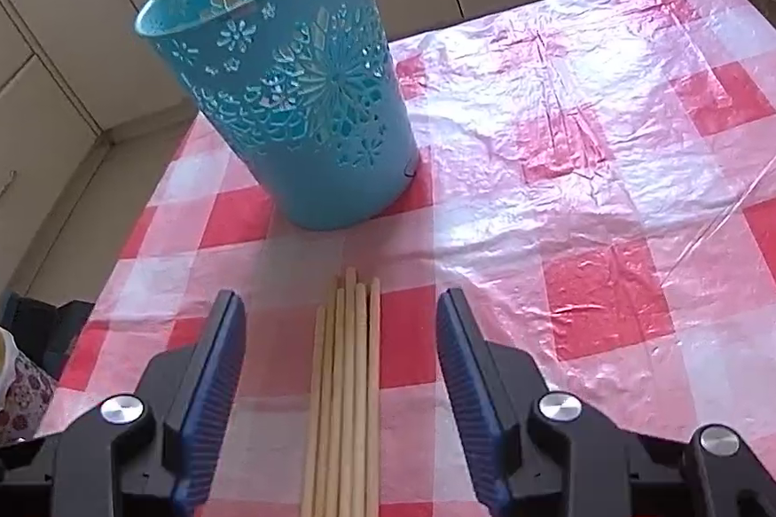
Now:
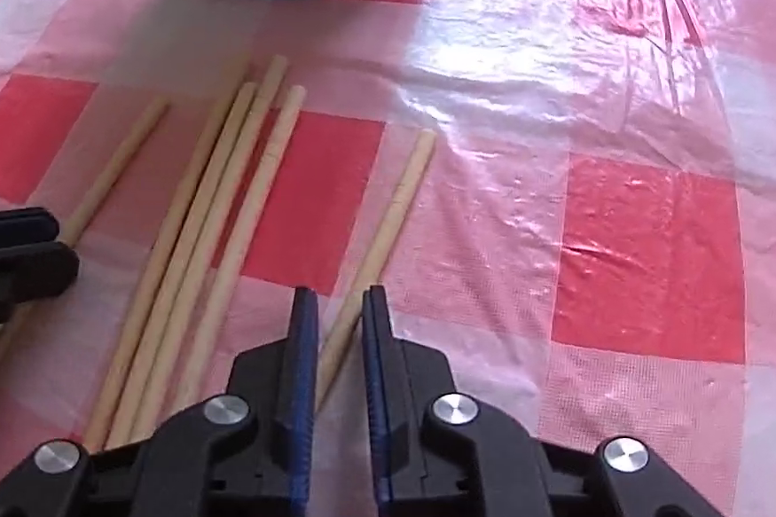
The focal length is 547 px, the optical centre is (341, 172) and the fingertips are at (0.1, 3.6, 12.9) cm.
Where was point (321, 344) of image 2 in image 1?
[437, 407]
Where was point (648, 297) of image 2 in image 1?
[606, 320]
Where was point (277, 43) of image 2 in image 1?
[353, 257]
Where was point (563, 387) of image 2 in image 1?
[572, 381]
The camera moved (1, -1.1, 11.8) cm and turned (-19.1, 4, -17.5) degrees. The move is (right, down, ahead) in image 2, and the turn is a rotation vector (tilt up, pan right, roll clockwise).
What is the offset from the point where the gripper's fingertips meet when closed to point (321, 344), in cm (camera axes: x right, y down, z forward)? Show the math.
Same point in image 1: (437, 407)
Lens distortion: too large to triangulate
Depth by eye ≈ 12.8 cm
Right of the camera ≈ -0.5 cm
Down from the camera ≈ 4.2 cm
Offset = (right, down, depth) - fingertips = (-0.5, 4.2, 12.8) - (0.1, 3.6, 12.9) = (-0.6, 0.6, -0.1) cm
Between the fingers? yes
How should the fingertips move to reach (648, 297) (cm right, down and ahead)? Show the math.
Same point in image 1: (606, 320)
Lens distortion: large, but it mostly cancels out here
Corrected for the turn = (606, 320) rotated by (19.1, -4, 17.5) degrees = (523, 196)
Disparity in x = 523 - 648 = -125 px
Pixels from centre = 523 - 341 = 182 px
Depth = (focal length * move right - pixels from centre * move ahead) / disparity = (547 * 1 - 182 * 11.8) / (-125) = (547 - 2147.6) / (-125) = -1600.6 / (-125) = 12.8 cm
Right of the camera ≈ 8.3 cm
Down from the camera ≈ 3.4 cm
Offset = (right, down, depth) - fingertips = (8.3, 3.4, 12.8) - (0.1, 3.6, 12.9) = (8.2, -0.2, -0.1) cm
Between the fingers? no
